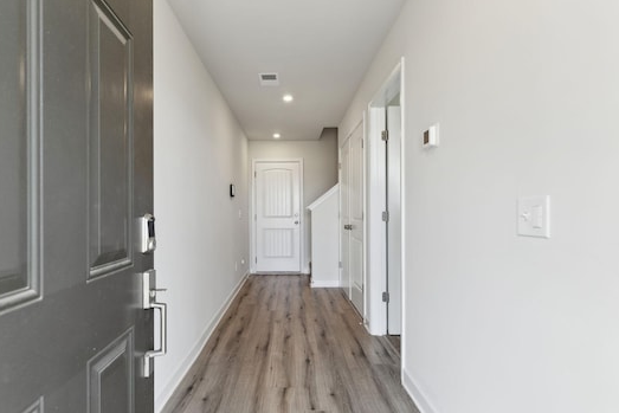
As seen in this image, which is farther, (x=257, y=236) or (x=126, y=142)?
(x=257, y=236)

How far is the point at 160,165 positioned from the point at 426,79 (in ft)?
5.00

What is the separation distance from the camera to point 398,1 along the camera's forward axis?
235cm

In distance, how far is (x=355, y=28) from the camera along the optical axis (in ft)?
8.71

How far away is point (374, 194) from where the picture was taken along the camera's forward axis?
130 inches

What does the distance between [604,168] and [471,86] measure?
2.47ft

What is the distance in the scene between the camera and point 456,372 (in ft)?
5.49

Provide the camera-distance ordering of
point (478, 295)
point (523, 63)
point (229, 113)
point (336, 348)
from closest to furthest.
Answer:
1. point (523, 63)
2. point (478, 295)
3. point (336, 348)
4. point (229, 113)

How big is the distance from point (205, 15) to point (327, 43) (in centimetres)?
91

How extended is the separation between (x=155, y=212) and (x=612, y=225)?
1829mm

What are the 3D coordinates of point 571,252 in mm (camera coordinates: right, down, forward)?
(687, 122, 1038)

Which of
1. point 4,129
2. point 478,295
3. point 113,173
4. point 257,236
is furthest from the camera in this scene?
point 257,236

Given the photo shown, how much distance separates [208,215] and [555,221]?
273 centimetres

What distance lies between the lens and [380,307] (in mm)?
3322

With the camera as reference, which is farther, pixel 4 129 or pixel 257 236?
pixel 257 236

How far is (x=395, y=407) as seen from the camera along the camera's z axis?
2106 mm

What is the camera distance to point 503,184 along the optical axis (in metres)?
1.35

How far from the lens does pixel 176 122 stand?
2.40 m

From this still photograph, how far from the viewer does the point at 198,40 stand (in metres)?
2.76

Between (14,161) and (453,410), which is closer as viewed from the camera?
(14,161)

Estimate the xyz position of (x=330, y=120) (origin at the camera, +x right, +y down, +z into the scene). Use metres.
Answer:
(0.28, -1.19, 5.22)

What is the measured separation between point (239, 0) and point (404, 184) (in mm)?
1502

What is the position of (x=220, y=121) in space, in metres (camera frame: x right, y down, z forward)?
(-0.95, -0.90, 3.95)
